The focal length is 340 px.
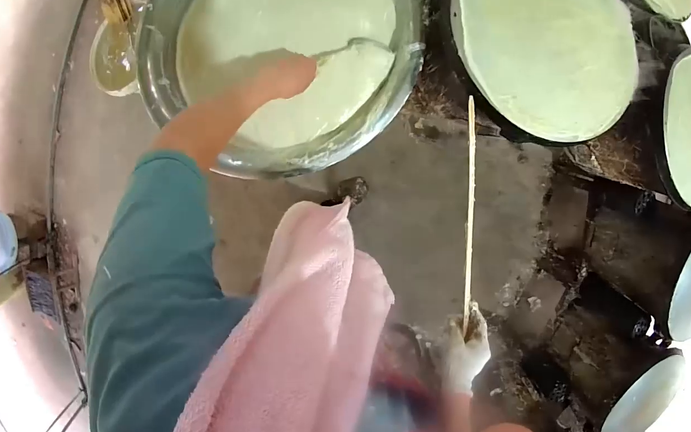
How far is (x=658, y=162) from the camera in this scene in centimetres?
48.4

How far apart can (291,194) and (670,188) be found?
1.21 metres

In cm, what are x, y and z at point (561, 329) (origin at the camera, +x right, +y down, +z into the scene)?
(76.8, 41.1, 100.4)

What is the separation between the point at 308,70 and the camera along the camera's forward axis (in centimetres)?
51.7

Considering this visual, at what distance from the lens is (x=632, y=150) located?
591mm

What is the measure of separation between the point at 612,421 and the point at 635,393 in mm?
118

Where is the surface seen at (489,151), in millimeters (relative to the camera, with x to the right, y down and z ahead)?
(551, -254, 1226)

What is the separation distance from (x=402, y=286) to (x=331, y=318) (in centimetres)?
121.7

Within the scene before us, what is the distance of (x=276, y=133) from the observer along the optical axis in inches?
26.21

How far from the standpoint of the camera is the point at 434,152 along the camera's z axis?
124.8cm

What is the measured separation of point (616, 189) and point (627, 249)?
0.645ft

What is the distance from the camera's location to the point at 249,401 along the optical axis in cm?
15.9

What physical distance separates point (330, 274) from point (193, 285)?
11.8 centimetres

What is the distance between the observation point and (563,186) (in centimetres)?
131.2

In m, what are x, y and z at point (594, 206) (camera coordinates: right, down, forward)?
(0.854, -0.042, 0.955)

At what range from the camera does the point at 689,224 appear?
51.5 centimetres

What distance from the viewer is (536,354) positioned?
1.08 metres
